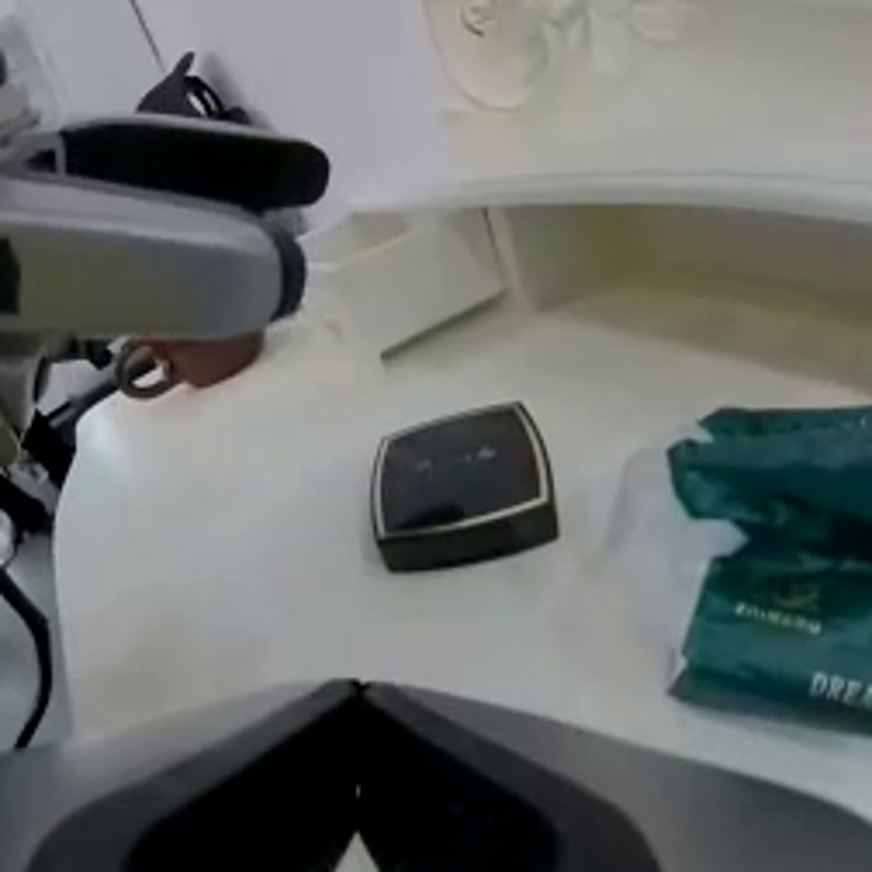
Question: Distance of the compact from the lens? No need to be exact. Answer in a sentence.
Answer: It's 0.18 m away.

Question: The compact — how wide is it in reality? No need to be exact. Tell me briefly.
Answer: Close to 0.06 m.

